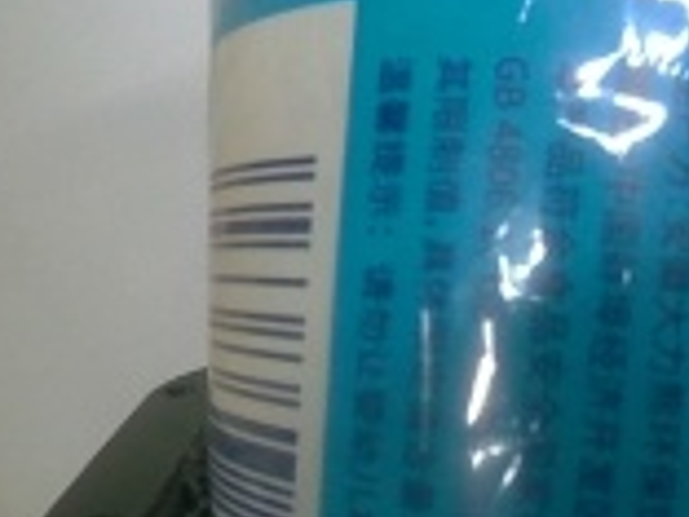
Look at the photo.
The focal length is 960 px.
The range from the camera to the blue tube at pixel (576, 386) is 58 millimeters.
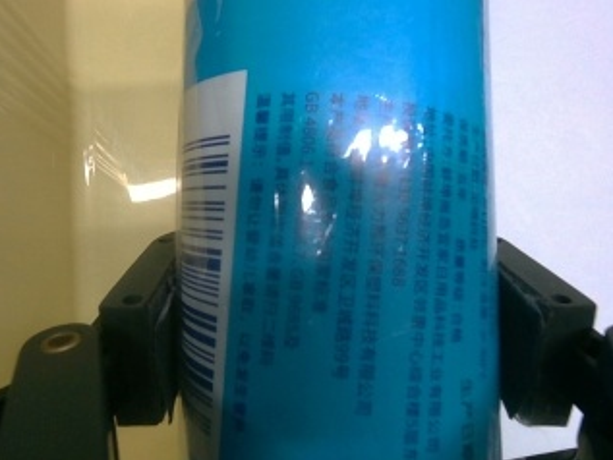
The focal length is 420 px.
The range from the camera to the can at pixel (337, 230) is 60 millimeters.
